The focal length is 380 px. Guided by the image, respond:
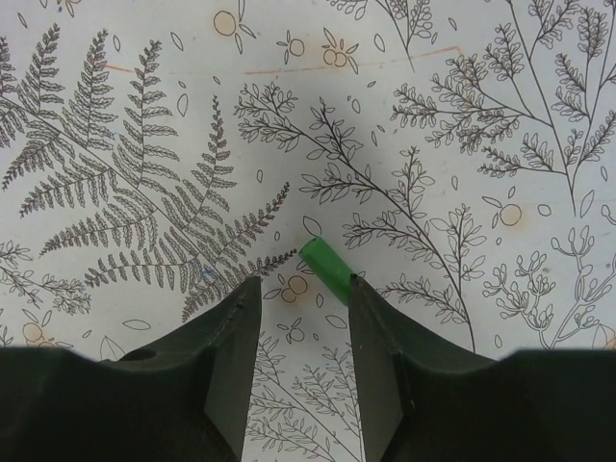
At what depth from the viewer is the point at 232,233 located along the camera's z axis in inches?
6.25

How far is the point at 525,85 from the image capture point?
0.142 m

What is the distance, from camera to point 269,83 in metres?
0.143

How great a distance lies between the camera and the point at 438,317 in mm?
168

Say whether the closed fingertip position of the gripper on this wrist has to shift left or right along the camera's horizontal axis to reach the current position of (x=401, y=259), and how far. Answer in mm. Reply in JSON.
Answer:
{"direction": "right", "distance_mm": 41}

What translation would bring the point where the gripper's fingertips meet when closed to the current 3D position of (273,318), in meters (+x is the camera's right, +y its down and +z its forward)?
(-0.014, 0.018, 0.020)

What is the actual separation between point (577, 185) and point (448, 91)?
66 millimetres

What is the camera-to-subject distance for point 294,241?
0.523 feet

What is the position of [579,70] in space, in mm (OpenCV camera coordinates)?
(102, -62, 140)

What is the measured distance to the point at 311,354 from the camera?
0.570 ft

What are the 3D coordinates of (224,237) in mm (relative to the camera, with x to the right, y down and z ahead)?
(-35, 1, 159)

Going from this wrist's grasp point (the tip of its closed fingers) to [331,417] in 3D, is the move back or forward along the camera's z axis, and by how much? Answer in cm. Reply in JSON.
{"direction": "forward", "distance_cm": 3.4}

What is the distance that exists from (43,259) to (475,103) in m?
0.190

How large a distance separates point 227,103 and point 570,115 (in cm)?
13.2

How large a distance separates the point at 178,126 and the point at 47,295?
98 mm

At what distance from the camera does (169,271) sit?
6.45 inches

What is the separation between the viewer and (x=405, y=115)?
0.145 meters

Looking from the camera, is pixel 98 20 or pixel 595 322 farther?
pixel 595 322

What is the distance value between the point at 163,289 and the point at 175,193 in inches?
1.70

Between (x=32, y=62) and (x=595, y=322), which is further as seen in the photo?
(x=595, y=322)

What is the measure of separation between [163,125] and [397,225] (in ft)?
0.335

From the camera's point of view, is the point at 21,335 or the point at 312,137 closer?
the point at 312,137

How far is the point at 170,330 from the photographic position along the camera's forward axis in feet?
0.562

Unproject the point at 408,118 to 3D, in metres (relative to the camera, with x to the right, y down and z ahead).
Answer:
(0.039, -0.045, 0.146)

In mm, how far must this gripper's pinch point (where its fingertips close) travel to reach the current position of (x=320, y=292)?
18
